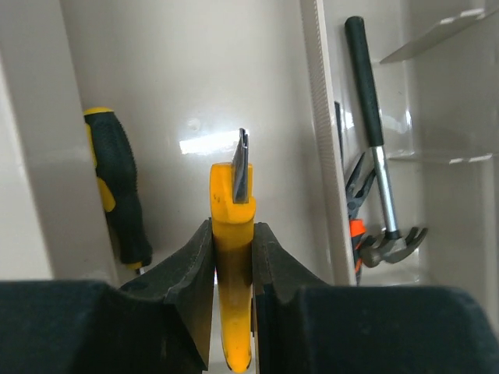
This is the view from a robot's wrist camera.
### The screwdriver at (111,149) - right of the hand or not?
No.

### How far should the end effector advance along its axis to be level with the screwdriver at (111,149)?
The screwdriver at (111,149): 52 millimeters.

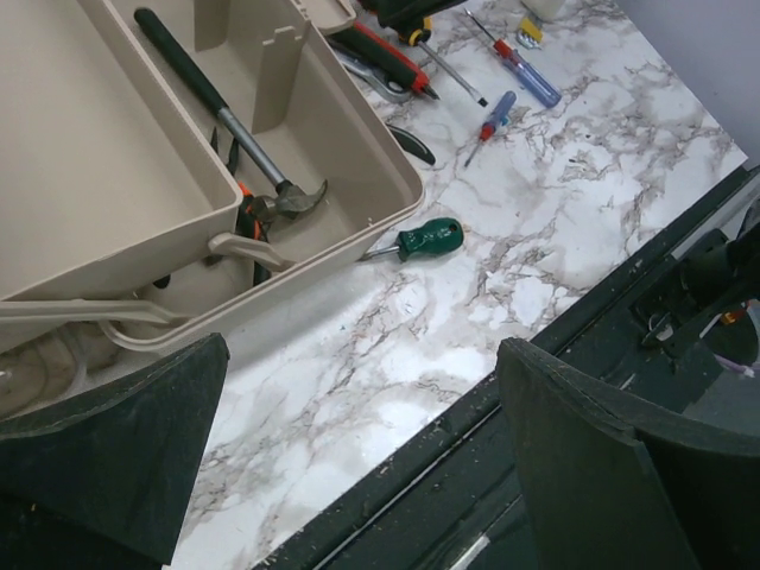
### The green-handled screwdriver - right of the hand or not?
Yes.

### How far should the end effector advance along its axis to be level with the green-handled screwdriver?
The green-handled screwdriver: 215 millimeters.

